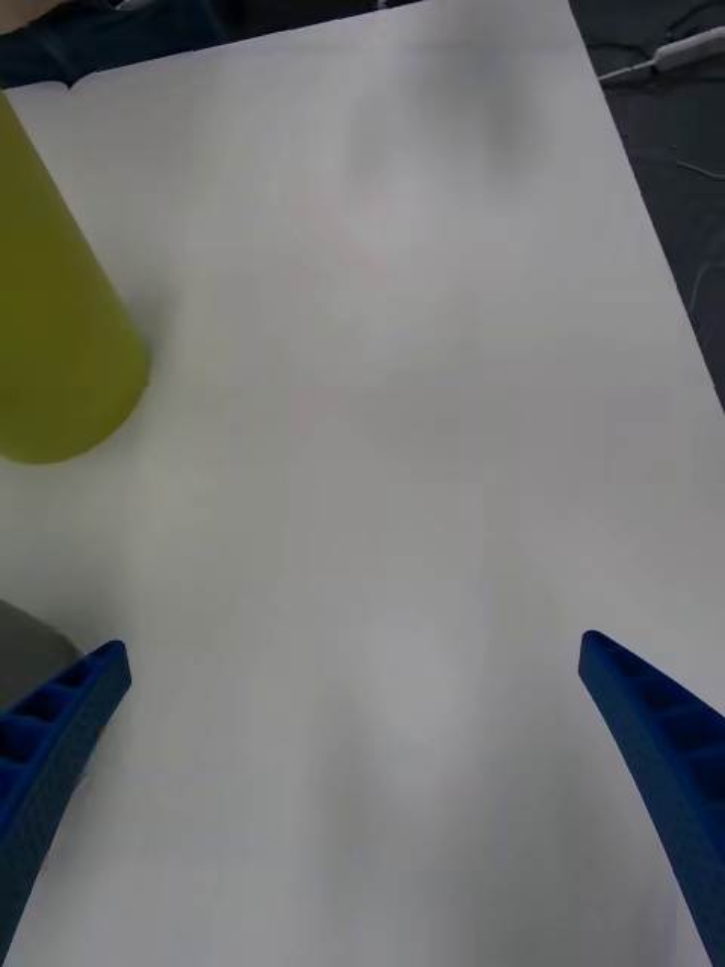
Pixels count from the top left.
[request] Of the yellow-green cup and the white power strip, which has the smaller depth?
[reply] The yellow-green cup
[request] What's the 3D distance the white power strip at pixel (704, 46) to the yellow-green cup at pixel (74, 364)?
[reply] 2177mm
